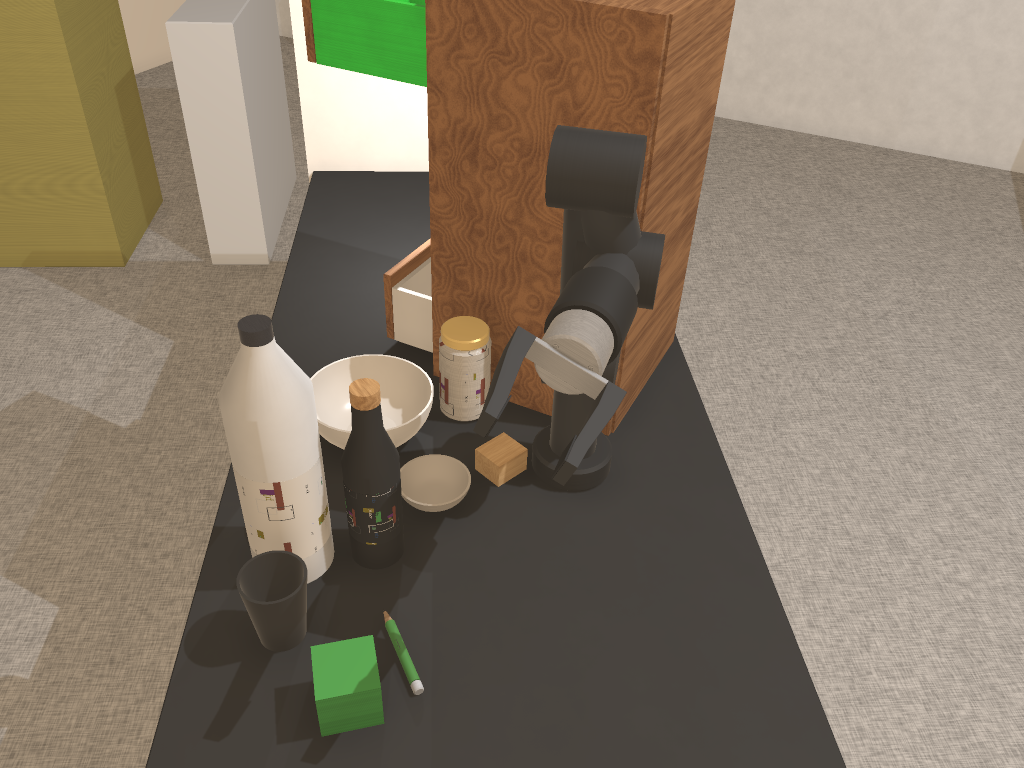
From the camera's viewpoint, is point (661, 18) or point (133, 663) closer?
point (661, 18)

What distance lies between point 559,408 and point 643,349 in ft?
0.67

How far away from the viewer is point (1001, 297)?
2.82 meters

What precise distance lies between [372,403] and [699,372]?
172.2 centimetres

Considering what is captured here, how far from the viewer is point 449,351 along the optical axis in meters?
1.09

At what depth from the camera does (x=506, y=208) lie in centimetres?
102.9

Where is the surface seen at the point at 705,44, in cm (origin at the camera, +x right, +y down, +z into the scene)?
(21.9, -38.4, 97.2)

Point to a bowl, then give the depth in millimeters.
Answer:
(434, 482), 1058 millimeters

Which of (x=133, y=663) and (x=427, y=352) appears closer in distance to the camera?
(x=427, y=352)

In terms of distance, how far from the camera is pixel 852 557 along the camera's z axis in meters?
1.89

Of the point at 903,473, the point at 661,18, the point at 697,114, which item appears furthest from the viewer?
the point at 903,473

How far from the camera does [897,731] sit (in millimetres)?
1557

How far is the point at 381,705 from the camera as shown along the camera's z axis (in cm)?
78.6

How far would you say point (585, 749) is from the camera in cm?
79.1

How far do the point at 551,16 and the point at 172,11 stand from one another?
4174 millimetres

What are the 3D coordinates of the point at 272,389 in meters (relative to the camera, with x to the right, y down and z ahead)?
(-0.219, 0.005, 0.785)

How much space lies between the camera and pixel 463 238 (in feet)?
3.55

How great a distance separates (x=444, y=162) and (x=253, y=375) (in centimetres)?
39.5

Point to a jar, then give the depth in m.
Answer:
[464,367], 1.098 m
